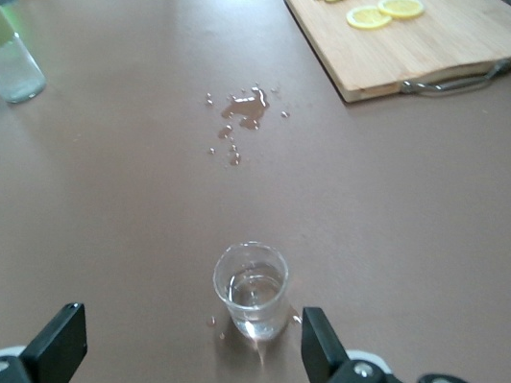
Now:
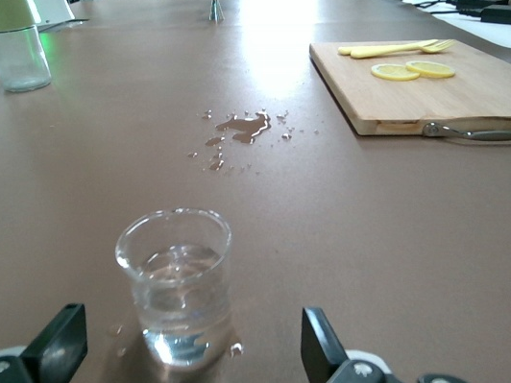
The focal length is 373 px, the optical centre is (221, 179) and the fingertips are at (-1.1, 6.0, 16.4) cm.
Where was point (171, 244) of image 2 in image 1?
[242, 264]
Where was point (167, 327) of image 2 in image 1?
[251, 319]
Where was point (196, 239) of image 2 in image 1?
[258, 258]
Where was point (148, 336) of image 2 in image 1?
[238, 323]
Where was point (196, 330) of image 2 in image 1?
[267, 317]
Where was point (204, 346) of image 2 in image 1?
[274, 324]
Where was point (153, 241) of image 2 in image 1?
[230, 267]
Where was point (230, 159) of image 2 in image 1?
[244, 151]
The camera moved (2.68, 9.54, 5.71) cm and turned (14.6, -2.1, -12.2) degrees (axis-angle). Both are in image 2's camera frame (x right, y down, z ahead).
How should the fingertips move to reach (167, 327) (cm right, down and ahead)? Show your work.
Same point in image 1: (251, 319)
Lens distortion: small
Corrected for the turn = (251, 319) rotated by (-14.6, 2.1, 12.2) degrees = (224, 447)
Disparity in y = 447 - 327 = 120 px
Pixels from centre = 447 - 179 = 268 px
Depth = (focal length × move down - pixels from centre × move ahead) / disparity = (373 × 9.54 - 268 × 5.71) / 120 = (3558.42 - 1530.28) / 120 = 2028.14 / 120 = 16.9 cm
Right of the camera = (x - centre x) × depth / focal length = (167 - 221) × 16.9 / 373 = -2.4 cm
Down from the camera = (y - centre y) × depth / focal length = (327 - 179) × 16.9 / 373 = 6.7 cm
From the fingertips = (right, down, depth) - fingertips = (-2.4, 6.7, 16.9) - (-1.1, 6.0, 16.4) = (-1.3, 0.7, 0.5) cm
If I closed now, would that point be between the fingertips? yes
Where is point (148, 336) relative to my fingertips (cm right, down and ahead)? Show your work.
Same point in image 1: (238, 323)
Lens distortion: small
Corrected for the turn = (238, 323) rotated by (-14.6, 2.1, 12.2) degrees = (209, 449)
Disparity in y = 449 - 336 = 113 px
Pixels from centre = 449 - 179 = 270 px
Depth = (focal length × move down - pixels from centre × move ahead) / disparity = (373 × 9.54 - 270 × 5.71) / 113 = (3558.42 - 1541.7) / 113 = 2016.72 / 113 = 17.8 cm
Right of the camera = (x - centre x) × depth / focal length = (148 - 221) × 17.8 / 373 = -3.5 cm
Down from the camera = (y - centre y) × depth / focal length = (336 - 179) × 17.8 / 373 = 7.5 cm
From the fingertips = (right, down, depth) - fingertips = (-3.5, 7.5, 17.8) - (-1.1, 6.0, 16.4) = (-2.4, 1.5, 1.4) cm
If I closed now, would that point be between the fingertips? maybe
